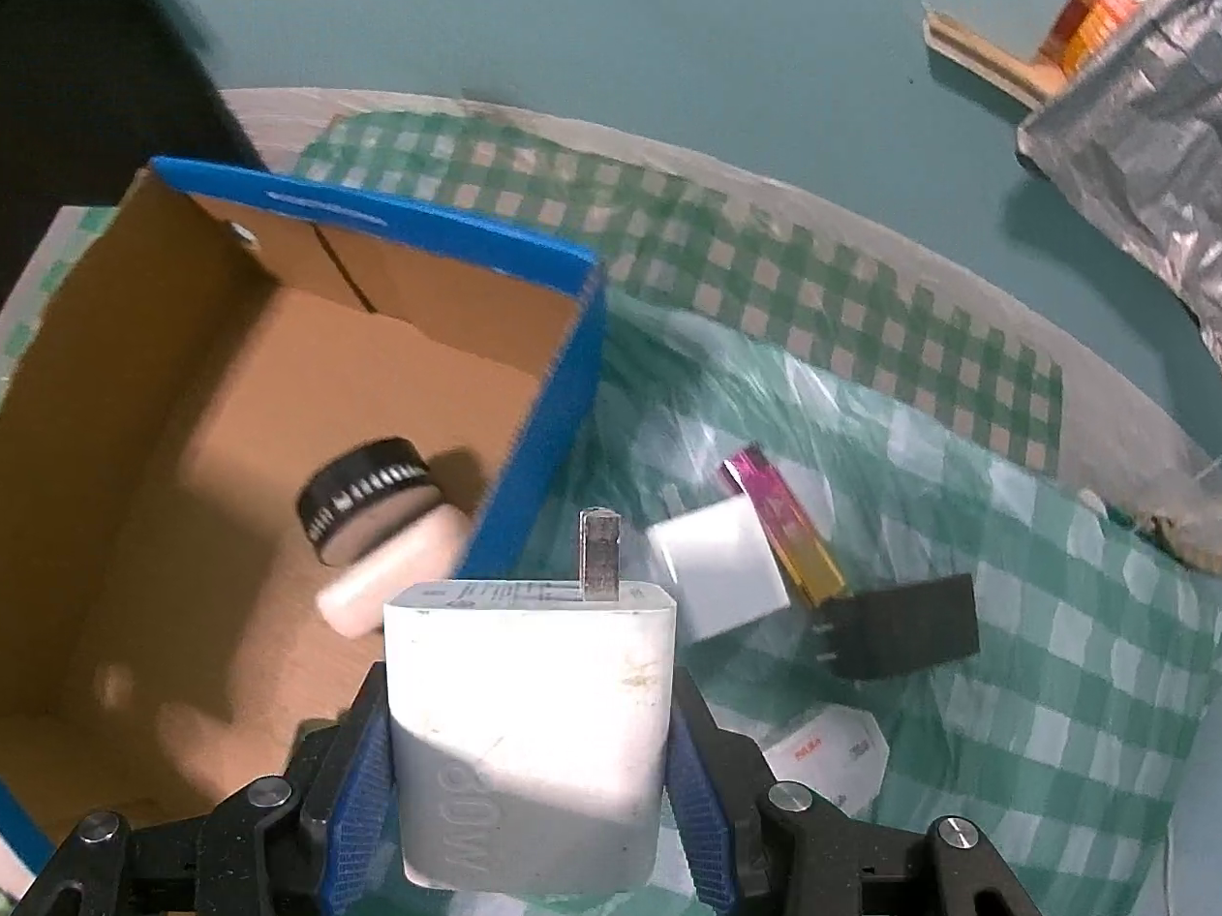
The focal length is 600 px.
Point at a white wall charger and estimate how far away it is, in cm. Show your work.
Position in the image: (529, 728)
Endpoints: (388, 705), (672, 702)
Apparent size = sqrt((672 - 388)^2 + (705 - 702)^2) = 284 px
Actual size: about 5.1 cm
Distance = focal length * actual size / apparent size = 600 * 5.1 / 284 = 10.8 cm
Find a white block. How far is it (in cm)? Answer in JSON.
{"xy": [713, 568], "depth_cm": 23.0}
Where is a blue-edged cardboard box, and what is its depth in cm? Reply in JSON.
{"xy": [553, 369], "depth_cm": 16.3}
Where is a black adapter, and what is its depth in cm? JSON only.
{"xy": [906, 626], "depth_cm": 20.5}
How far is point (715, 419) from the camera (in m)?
0.266
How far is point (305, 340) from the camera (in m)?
0.291
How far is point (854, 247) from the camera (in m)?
0.601
